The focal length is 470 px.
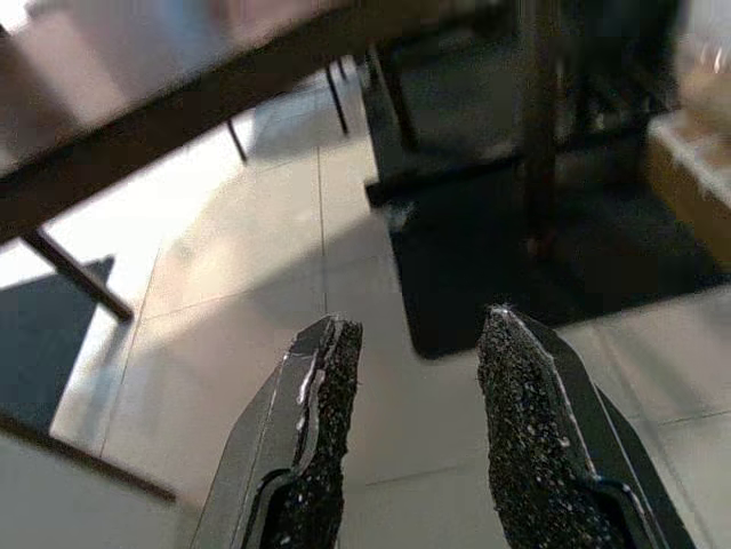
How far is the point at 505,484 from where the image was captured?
84 mm

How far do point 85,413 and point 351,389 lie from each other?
1.256 metres

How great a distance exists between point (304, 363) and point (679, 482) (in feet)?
2.849

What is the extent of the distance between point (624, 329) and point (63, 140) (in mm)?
945

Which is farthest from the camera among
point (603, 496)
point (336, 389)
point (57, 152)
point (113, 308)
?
point (113, 308)

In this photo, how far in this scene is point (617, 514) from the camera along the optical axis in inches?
2.36

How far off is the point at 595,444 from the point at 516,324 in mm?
29

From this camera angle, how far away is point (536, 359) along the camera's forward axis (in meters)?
0.084

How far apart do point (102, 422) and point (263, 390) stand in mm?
1203

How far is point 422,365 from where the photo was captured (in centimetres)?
95.8

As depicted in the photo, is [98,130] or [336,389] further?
[98,130]

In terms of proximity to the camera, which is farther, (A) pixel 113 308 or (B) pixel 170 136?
(A) pixel 113 308

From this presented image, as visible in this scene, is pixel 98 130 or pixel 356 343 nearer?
pixel 356 343

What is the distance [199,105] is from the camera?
50.1 centimetres

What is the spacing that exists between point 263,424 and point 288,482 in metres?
0.011

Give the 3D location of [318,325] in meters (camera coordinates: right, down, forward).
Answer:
(-0.011, 0.011, 0.099)

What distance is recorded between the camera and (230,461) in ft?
0.234

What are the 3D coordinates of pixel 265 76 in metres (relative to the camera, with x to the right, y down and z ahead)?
(-0.113, -0.214, 0.505)

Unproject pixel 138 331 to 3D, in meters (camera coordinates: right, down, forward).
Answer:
(-0.632, 0.158, 1.272)

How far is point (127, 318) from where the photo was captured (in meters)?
1.321

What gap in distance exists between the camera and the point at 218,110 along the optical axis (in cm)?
51.0

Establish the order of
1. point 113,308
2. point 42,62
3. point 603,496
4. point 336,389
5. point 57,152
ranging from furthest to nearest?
point 113,308, point 42,62, point 57,152, point 336,389, point 603,496

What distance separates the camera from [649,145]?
1.077 meters
